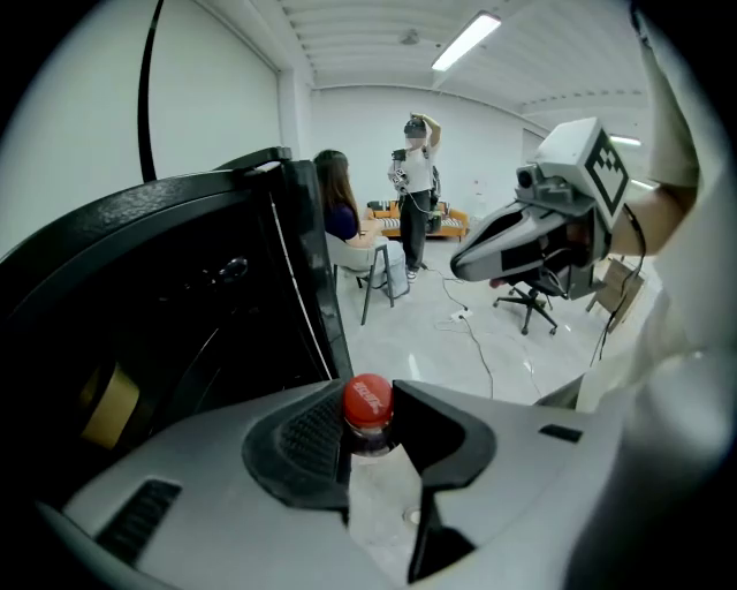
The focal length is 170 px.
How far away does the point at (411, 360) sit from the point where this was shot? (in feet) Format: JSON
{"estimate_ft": 3.8}
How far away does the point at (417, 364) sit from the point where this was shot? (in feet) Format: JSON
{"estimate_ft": 3.7}
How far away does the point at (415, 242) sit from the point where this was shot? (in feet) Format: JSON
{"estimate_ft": 5.8}
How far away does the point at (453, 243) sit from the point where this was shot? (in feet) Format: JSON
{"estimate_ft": 9.8}
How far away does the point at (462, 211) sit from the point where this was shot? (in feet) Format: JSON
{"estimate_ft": 10.4}
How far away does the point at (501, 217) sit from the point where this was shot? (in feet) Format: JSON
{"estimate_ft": 0.4}
